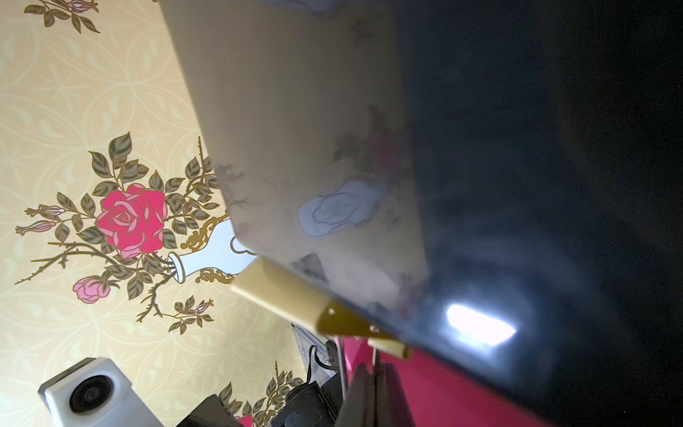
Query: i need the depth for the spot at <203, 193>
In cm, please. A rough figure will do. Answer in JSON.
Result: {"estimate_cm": 66}
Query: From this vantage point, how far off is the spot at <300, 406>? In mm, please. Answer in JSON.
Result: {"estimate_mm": 460}
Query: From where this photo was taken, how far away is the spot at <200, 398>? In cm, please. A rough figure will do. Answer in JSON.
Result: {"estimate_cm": 69}
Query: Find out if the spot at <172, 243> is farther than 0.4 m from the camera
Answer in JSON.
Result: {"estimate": true}
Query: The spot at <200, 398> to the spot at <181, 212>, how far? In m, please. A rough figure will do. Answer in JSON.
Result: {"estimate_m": 0.41}
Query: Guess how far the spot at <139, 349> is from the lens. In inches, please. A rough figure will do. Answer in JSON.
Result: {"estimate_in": 24}
